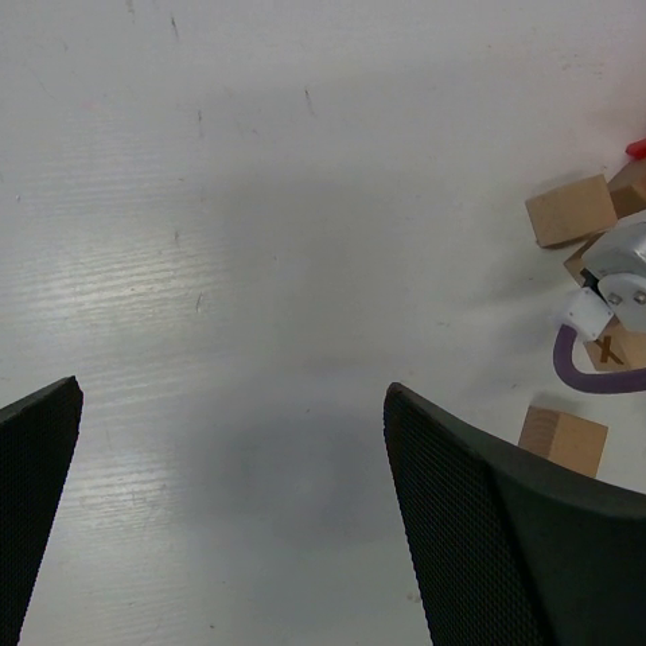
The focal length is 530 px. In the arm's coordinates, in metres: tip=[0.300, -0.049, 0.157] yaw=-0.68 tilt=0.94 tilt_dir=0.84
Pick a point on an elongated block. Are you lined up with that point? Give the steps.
Elongated block: at (569, 440)
Where the gripper would land if it went straight down: (220, 372)
Offset right in the picture ≈ 0.189 m
Offset up in the picture ≈ -0.034 m
Picture right, in the arm's axes = (cos(yaw), sin(yaw)) = (cos(-0.68), sin(-0.68)) = (0.778, -0.629)
Picture up, in the arm's axes = (-sin(yaw), cos(yaw)) = (0.629, 0.778)
Move = offset right × picture right + offset up × picture up = 0.189 × (0.778, -0.629) + (-0.034) × (0.629, 0.778) = (0.126, -0.145) m
New position = tip + move = (0.300, -0.049) + (0.126, -0.145) = (0.426, -0.194) m
Distance to move = √(0.126² + (-0.145)²) = 0.192 m
Lined up (within 0.02 m)? 0.192 ≥ 0.02, so no
